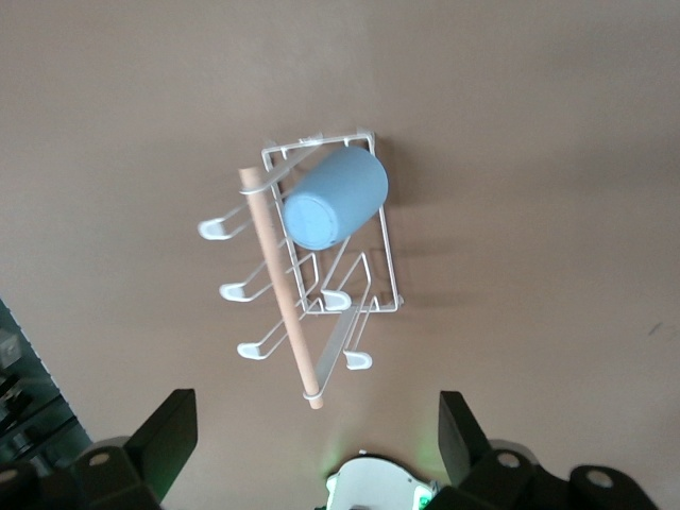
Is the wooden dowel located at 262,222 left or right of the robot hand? For the wooden dowel located at 262,222, it's left.
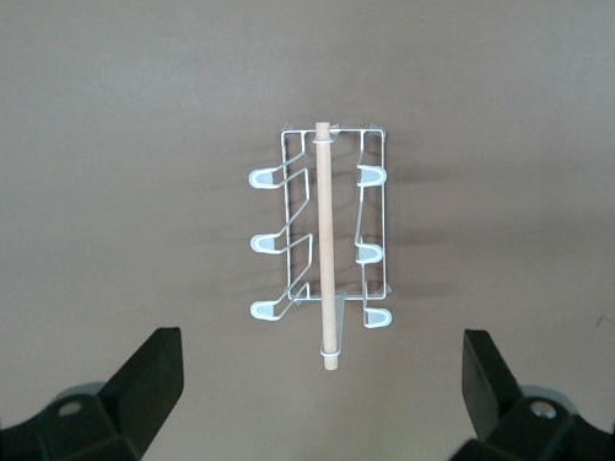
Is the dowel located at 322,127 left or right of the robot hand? For the dowel located at 322,127, it's left.
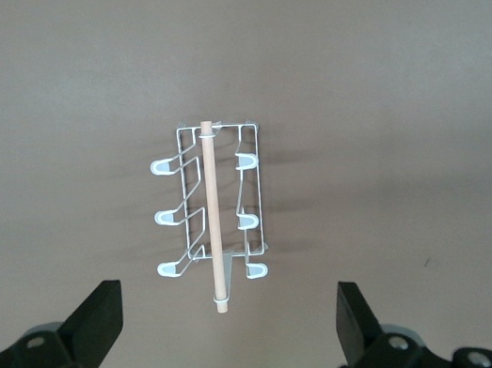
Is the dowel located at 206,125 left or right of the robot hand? For the dowel located at 206,125, it's left.
